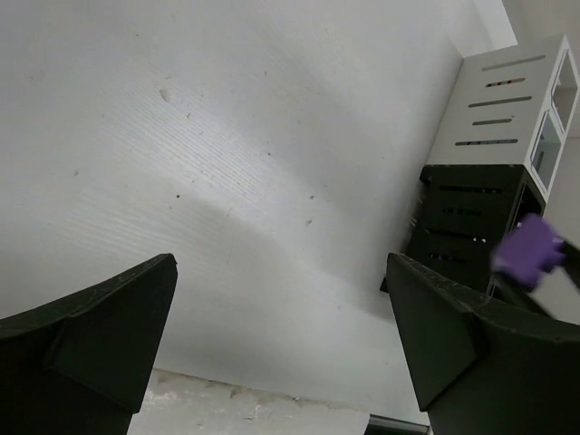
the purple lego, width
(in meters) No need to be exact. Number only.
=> 0.03
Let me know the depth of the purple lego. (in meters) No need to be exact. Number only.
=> 0.19
